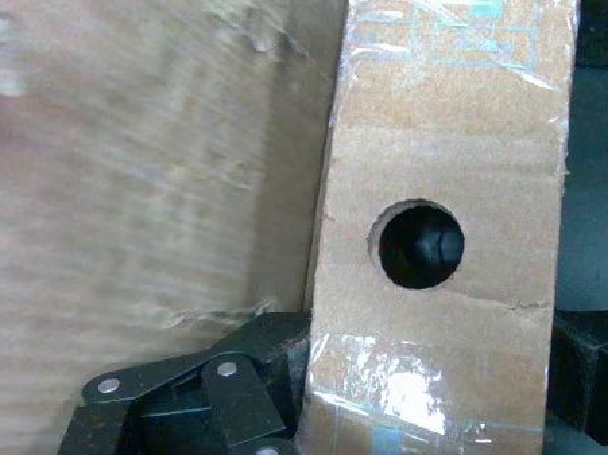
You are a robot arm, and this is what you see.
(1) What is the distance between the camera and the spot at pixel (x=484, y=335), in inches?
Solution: The spot at pixel (x=484, y=335) sits about 4.7 inches away.
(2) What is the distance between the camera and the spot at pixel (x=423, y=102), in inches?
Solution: The spot at pixel (x=423, y=102) sits about 5.2 inches away.
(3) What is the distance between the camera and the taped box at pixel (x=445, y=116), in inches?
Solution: The taped box at pixel (x=445, y=116) sits about 5.1 inches away.
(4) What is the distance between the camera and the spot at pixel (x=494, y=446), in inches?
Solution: The spot at pixel (x=494, y=446) sits about 4.5 inches away.
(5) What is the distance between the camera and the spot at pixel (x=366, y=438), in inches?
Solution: The spot at pixel (x=366, y=438) sits about 4.8 inches away.
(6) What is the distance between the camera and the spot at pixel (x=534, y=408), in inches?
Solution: The spot at pixel (x=534, y=408) sits about 4.5 inches away.
